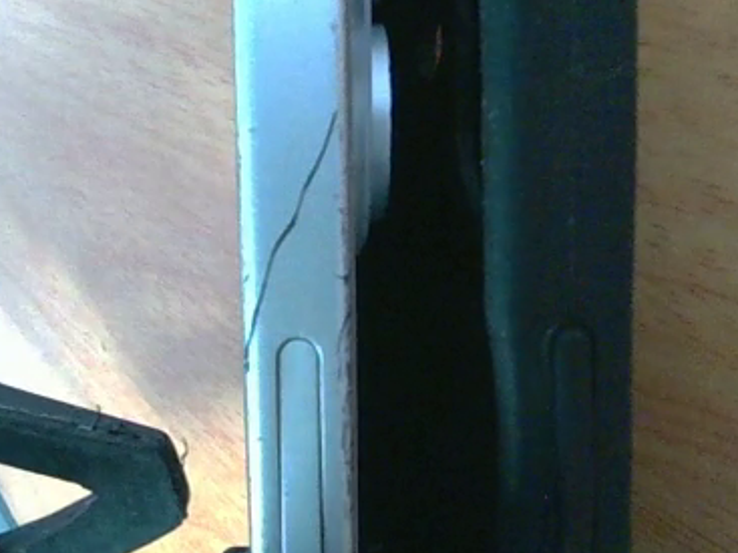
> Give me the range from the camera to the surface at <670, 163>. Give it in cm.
Roughly 8.4 cm.
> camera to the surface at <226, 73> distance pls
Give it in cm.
Looks like 14.8 cm.
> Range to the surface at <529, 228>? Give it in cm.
Roughly 6.5 cm.
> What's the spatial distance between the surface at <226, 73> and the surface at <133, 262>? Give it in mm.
~64 mm
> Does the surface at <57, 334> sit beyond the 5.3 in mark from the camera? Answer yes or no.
yes
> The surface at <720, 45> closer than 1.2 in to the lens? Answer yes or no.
no
